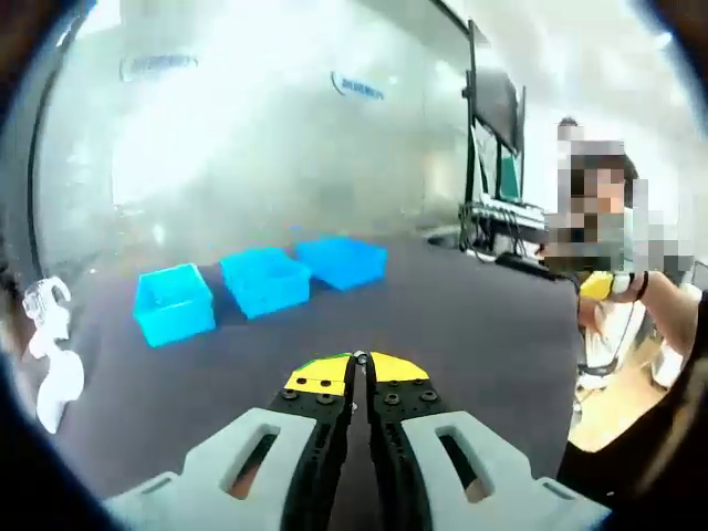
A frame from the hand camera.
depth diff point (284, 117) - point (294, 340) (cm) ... 26.9
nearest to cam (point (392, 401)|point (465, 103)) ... point (392, 401)
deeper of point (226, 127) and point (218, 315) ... point (226, 127)
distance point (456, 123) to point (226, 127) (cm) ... 122.9
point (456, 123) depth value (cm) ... 114.6
